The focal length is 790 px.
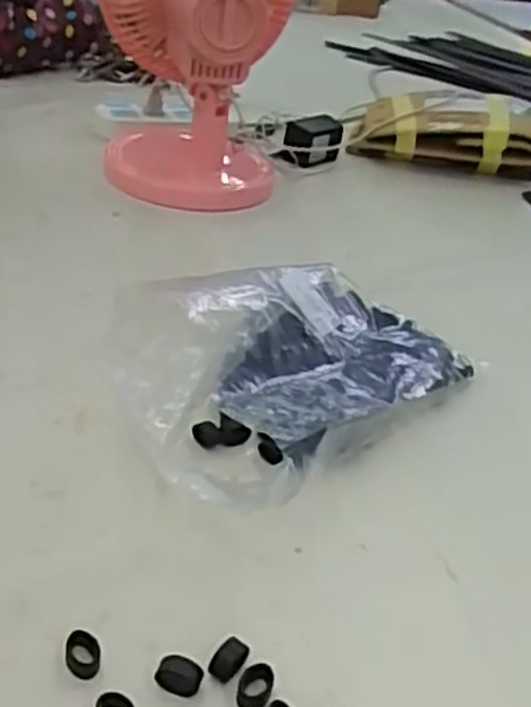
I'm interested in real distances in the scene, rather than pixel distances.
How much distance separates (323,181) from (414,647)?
2.235 feet

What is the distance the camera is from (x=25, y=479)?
457 millimetres

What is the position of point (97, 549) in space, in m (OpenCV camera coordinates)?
(-0.089, 0.104, 0.420)

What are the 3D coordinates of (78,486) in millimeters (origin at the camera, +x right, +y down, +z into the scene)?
(-108, 77, 456)

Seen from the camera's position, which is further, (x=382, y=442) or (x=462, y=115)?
(x=462, y=115)

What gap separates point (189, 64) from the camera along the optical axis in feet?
2.563

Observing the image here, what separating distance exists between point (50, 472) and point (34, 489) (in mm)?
15

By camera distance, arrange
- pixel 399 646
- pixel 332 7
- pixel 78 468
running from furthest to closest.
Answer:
pixel 332 7 > pixel 78 468 > pixel 399 646

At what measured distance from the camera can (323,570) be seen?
44.1 centimetres

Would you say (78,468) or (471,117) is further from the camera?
(471,117)

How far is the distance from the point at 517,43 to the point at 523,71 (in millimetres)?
551

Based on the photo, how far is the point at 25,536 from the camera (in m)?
0.422

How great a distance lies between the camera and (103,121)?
37.94 inches

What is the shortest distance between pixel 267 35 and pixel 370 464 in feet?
1.660

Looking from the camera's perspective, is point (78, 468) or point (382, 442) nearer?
point (78, 468)

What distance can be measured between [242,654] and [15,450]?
19.2cm

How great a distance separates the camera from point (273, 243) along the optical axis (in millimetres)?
817

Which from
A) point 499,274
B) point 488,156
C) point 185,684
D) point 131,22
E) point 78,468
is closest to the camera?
point 185,684

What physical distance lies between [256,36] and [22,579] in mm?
620

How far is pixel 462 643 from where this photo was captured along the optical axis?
420 millimetres

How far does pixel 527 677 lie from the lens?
0.406m

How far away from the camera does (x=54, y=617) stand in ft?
1.251

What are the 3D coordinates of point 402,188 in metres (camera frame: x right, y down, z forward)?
(0.175, -0.212, 1.016)
